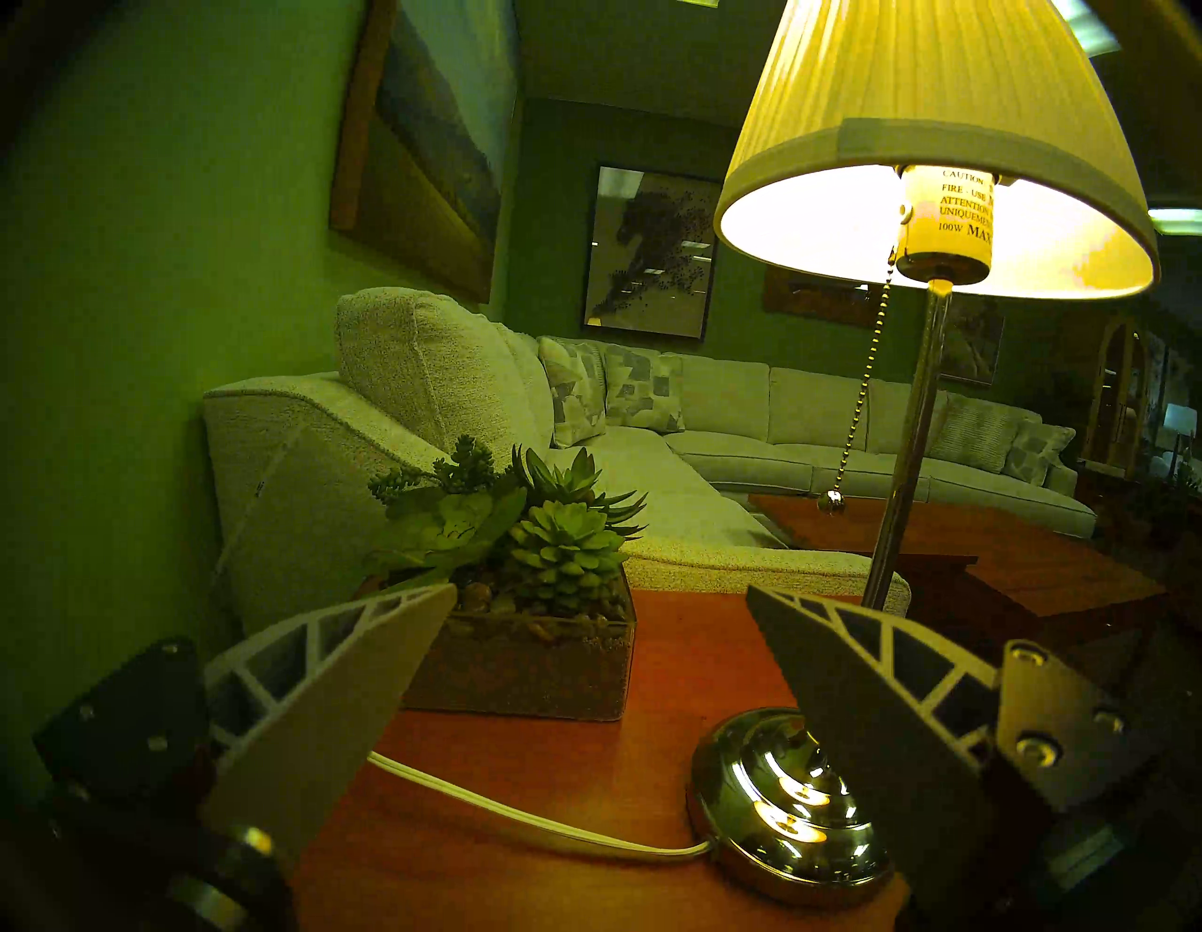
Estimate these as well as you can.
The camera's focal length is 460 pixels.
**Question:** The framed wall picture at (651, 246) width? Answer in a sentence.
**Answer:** Edge to edge, the framed wall picture at (651, 246) spans 30.9 inches.

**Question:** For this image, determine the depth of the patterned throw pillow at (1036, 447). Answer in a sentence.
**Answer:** The distance between the lens and the patterned throw pillow at (1036, 447) is 85.9 inches.

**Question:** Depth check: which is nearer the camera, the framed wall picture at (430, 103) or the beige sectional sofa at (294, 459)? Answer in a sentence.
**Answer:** Out of the framed wall picture at (430, 103) and the beige sectional sofa at (294, 459), closest to the camera is the beige sectional sofa.

